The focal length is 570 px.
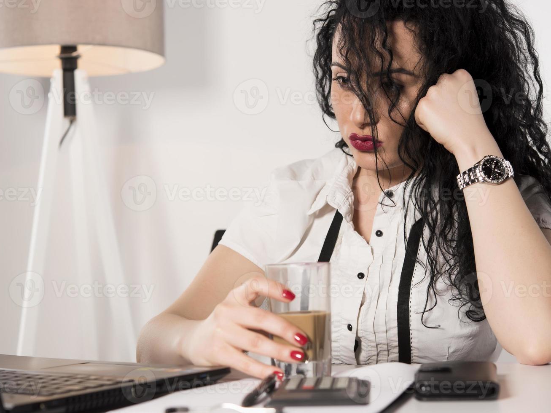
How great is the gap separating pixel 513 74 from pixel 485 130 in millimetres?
277

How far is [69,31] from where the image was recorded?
1.55m

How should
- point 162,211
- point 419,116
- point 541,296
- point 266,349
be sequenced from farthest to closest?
1. point 162,211
2. point 419,116
3. point 541,296
4. point 266,349

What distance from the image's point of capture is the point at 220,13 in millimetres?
2194

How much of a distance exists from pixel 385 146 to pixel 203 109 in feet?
4.05

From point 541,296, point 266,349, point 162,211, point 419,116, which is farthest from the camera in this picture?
point 162,211

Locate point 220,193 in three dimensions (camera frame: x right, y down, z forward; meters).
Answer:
(-0.22, -0.05, 2.23)

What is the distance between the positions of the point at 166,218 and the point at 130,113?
0.45m

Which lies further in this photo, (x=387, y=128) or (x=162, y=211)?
(x=162, y=211)

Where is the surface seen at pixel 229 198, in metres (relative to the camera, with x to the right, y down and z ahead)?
(-0.18, -0.03, 2.23)

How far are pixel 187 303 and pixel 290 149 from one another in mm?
1119

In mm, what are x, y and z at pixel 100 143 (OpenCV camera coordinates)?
(-717, -261, 2343)

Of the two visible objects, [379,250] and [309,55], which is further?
[309,55]

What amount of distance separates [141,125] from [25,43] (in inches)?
30.7

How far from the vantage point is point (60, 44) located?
155 centimetres

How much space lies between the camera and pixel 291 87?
212cm

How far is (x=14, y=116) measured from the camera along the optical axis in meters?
2.24

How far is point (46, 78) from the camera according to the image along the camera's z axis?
2.33 meters

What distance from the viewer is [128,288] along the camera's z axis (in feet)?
7.67

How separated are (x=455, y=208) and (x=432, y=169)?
0.30 feet

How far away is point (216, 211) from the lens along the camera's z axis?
2.26 meters

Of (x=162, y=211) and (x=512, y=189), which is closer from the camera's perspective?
(x=512, y=189)

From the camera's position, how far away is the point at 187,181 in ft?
7.42
